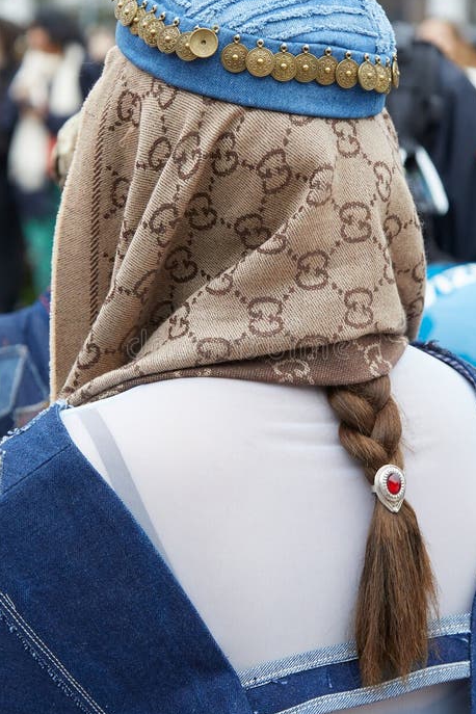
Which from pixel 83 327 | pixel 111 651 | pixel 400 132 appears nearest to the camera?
pixel 111 651

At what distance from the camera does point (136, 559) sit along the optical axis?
48.5 inches

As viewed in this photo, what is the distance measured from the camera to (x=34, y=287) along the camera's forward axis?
969cm

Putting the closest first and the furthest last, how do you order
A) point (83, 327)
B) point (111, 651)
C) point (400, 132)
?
1. point (111, 651)
2. point (83, 327)
3. point (400, 132)

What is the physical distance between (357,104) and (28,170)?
23.3ft

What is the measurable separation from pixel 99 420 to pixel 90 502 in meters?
0.08

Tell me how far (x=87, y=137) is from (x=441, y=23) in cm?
490

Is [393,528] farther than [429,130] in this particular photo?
No

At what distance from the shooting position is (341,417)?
1326 mm

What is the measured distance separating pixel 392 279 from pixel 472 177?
1.59m

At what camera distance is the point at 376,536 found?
129cm

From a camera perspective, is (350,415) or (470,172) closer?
(350,415)

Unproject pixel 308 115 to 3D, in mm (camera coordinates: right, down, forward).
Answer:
(70, -241, 1298)

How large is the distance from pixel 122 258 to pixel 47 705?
1.49ft

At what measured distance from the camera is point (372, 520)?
1.31m

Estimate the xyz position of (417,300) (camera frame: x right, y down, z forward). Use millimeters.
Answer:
(204, -64, 1484)

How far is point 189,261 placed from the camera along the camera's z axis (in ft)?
4.37

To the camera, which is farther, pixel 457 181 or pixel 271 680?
pixel 457 181

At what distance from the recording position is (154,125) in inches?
51.7

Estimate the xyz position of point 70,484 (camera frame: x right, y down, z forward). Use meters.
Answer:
(-0.16, 0.12, 1.23)

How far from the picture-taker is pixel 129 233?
1.36 metres

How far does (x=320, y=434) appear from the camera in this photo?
4.35 feet

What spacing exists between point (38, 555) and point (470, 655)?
469 millimetres
